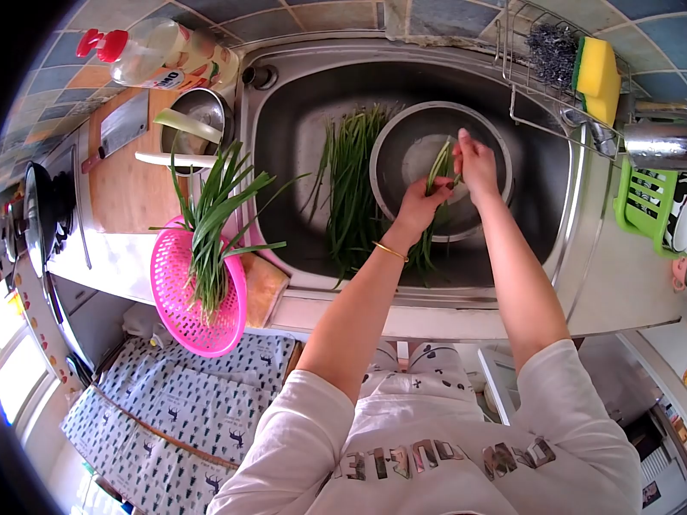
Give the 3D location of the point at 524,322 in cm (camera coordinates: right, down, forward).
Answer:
(22.6, 8.2, 26.9)

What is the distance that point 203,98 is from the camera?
301 millimetres

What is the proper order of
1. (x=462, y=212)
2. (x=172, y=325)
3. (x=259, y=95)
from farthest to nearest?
(x=462, y=212) > (x=172, y=325) > (x=259, y=95)

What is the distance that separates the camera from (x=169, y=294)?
1.403ft

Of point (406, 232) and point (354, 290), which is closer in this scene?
point (354, 290)

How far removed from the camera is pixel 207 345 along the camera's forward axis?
422 mm

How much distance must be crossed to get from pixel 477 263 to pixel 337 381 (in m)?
0.346

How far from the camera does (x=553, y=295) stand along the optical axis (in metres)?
0.257

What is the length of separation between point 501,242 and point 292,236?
14.77 inches

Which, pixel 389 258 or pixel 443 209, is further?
pixel 443 209

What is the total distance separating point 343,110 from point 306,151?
0.367 ft

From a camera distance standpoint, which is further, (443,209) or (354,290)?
(443,209)

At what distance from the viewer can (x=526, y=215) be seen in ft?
1.381

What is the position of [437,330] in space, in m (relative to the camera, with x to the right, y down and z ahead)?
(0.161, 0.127, 0.428)

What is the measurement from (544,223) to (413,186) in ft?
0.828

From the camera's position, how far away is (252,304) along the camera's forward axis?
1.490ft

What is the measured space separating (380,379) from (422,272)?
0.263 meters

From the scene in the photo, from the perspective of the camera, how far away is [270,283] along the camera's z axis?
0.423m

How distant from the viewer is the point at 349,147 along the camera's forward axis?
0.484 metres

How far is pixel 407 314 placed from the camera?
1.398ft

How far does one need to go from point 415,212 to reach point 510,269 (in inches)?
6.26

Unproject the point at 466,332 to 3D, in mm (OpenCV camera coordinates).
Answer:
(218, 136, 423)

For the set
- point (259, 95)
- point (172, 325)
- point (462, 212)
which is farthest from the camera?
point (462, 212)
